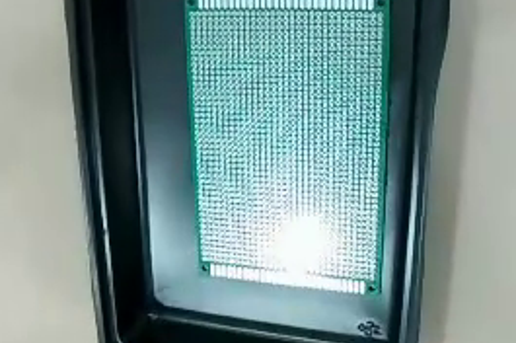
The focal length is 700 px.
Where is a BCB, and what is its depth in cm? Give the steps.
Location: (289, 139)
Endpoints: (193, 143), (384, 143)
Size in pixels = 384 - 193 = 191 px
Real size ≈ 7.8 cm
Distance = focal length * real size / size in pixels = 700 * 7.8 / 191 = 28.6 cm
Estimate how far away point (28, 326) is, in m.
0.347
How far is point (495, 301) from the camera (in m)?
0.274
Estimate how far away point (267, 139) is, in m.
0.273
